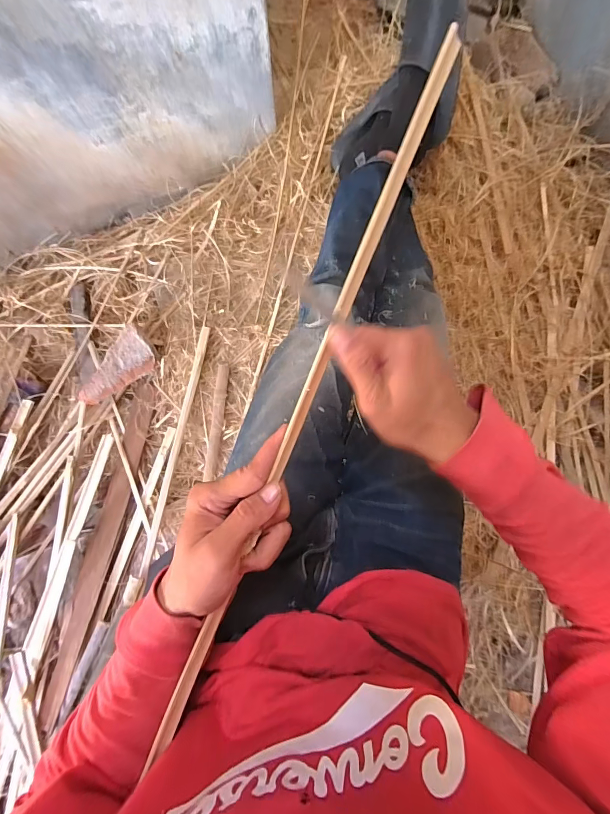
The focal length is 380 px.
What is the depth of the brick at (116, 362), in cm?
81.5
